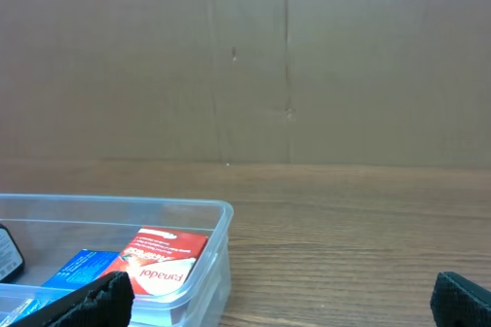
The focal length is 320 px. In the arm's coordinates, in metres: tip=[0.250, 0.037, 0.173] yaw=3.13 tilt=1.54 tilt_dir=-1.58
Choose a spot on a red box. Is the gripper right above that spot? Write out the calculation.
Red box: pixel (164, 258)
Spot straight below the gripper: below the picture
Offset right in the picture ≈ -0.110 m
Offset up in the picture ≈ 0.154 m
Picture right, in the arm's axes = (cos(yaw), sin(yaw)) = (cos(3.13), sin(3.13)) = (-1.000, 0.012)
Picture up, in the arm's axes = (-sin(yaw), cos(yaw)) = (-0.012, -1.000)
Move = offset right * picture right + offset up * picture up = -0.110 * (-1.000, 0.012) + 0.154 * (-0.012, -1.000) = (0.108, -0.155) m
New position = tip + move = (0.250, 0.037) + (0.108, -0.155) = (0.358, -0.118) m
Distance to move = sqrt(0.108^2 + (-0.155)^2) = 0.189 m
Lined up (within 0.02 m)? 0.189 >= 0.02, so no
